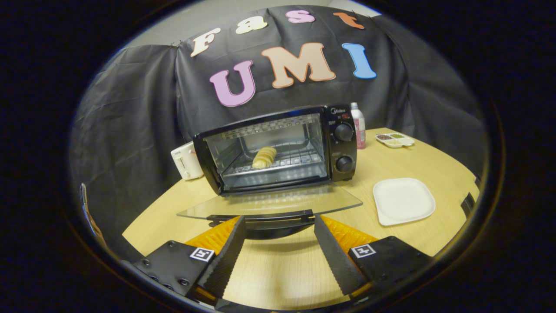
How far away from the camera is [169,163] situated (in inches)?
27.21

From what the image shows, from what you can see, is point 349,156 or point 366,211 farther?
point 349,156

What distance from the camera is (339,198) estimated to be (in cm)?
28.0

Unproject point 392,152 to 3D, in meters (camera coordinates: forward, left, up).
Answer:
(0.399, -0.400, 0.039)

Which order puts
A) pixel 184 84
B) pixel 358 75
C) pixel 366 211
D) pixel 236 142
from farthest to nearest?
1. pixel 184 84
2. pixel 358 75
3. pixel 236 142
4. pixel 366 211

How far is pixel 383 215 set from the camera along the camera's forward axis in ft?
0.631

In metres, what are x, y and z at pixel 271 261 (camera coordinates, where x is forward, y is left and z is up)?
(0.177, 0.016, -0.186)

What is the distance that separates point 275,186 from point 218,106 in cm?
71.3

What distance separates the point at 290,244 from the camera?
20.5 centimetres

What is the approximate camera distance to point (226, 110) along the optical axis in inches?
29.42

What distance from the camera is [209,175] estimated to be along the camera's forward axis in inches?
12.00

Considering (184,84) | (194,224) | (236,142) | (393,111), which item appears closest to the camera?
(194,224)

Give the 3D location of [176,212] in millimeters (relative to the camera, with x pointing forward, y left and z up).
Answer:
(328, 331, -182)

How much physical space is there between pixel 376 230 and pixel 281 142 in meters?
0.432

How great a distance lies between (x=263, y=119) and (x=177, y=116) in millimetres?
912

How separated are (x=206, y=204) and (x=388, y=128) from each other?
1.009 m

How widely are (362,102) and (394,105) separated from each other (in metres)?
0.245

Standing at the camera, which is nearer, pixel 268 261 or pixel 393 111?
pixel 268 261

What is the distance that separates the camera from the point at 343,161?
0.906ft

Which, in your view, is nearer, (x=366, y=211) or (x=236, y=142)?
(x=366, y=211)

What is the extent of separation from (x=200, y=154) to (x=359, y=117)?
0.507 meters

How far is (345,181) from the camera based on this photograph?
13.14 inches

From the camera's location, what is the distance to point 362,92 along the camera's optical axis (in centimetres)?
59.8
